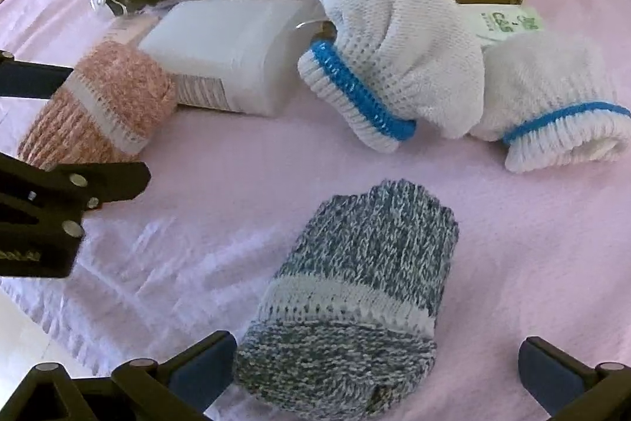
[request] Which of the two, the grey-blue knit roll near (354, 286) or the pink roll near (101, 104), is further from the camera?
[reply] pink roll
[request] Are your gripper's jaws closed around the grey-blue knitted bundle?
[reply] No, they're open.
[request] Measured side to side, is the grey-blue knit roll near (354, 286) larger than 2 cm? Return a boolean.
[reply] true
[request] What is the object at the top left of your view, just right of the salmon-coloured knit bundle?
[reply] It's a translucent white plastic container that looks like a bottle lying on its side.
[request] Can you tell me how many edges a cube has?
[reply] A cube has twelve edges.
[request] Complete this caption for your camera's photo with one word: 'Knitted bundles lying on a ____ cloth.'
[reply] Pink
